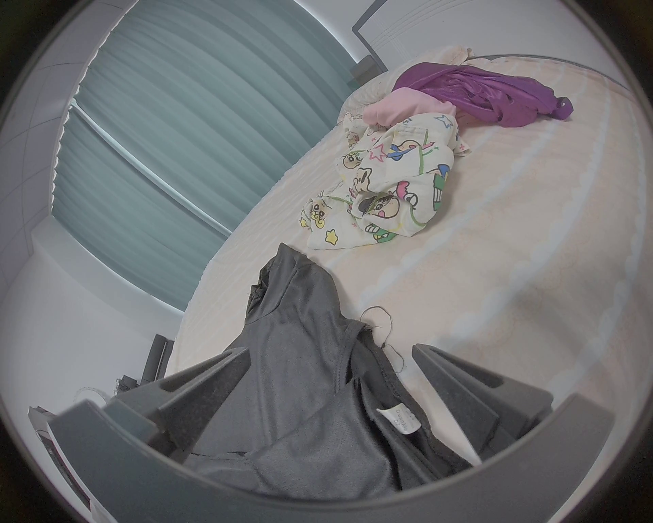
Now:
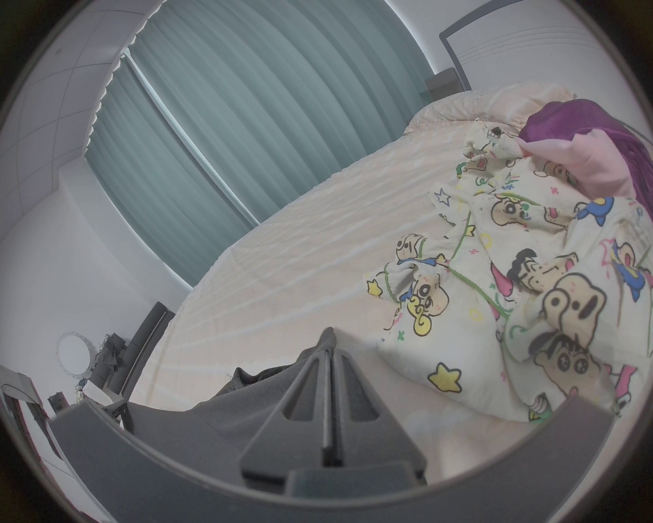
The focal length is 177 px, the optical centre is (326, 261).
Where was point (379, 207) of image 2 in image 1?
[313, 185]
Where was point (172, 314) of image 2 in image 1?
[173, 340]
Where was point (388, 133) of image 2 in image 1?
[326, 124]
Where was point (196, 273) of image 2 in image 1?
[184, 297]
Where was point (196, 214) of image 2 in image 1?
[172, 239]
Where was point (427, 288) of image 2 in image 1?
[317, 206]
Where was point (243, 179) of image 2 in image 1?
[208, 197]
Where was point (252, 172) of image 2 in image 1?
[215, 188]
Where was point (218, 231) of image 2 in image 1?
[196, 250]
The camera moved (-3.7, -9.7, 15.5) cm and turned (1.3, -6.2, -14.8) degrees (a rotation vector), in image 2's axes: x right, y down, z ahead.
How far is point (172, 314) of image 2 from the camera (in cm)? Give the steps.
Same point in image 1: (173, 340)
Lens distortion: too large to triangulate
Depth by eye: about 171.4 cm
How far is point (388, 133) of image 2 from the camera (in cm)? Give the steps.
Same point in image 1: (326, 124)
Lens distortion: too large to triangulate
Depth by eye: about 105.8 cm
